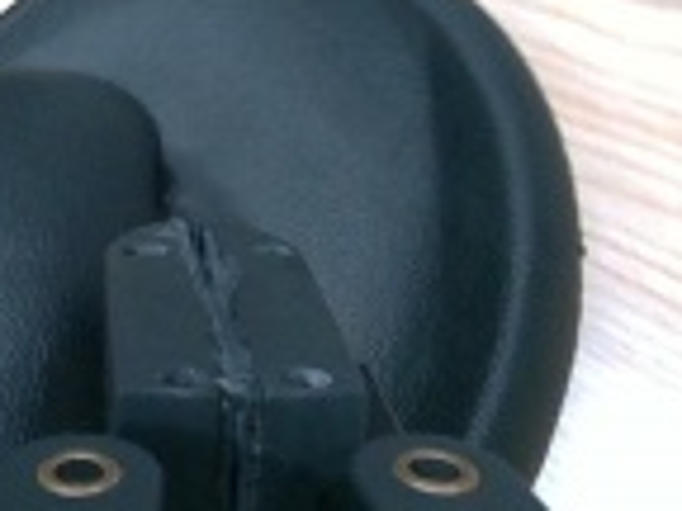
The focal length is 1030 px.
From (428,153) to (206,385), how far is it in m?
0.091

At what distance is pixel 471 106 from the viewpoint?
0.544 feet

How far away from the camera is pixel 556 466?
0.152m

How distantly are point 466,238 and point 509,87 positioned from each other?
2.8 centimetres

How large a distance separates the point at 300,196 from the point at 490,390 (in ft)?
0.146

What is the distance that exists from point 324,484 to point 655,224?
10.4 cm

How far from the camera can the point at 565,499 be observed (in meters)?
0.153

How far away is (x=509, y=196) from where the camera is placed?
154 mm

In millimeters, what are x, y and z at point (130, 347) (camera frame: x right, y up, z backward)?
(-18, -8, -84)

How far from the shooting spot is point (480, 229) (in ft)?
0.503

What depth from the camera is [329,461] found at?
0.267ft

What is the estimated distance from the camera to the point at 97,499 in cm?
6.8

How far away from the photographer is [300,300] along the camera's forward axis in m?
0.094

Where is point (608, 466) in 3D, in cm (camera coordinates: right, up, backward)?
(3.6, -3.0, -15.6)

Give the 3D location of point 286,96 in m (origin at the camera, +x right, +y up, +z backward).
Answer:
(-0.009, 0.026, -0.171)

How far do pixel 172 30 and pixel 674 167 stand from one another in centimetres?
8.3

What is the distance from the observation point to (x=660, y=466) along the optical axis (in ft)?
0.511

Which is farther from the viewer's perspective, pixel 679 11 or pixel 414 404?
pixel 679 11

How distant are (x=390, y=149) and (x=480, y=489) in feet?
0.321
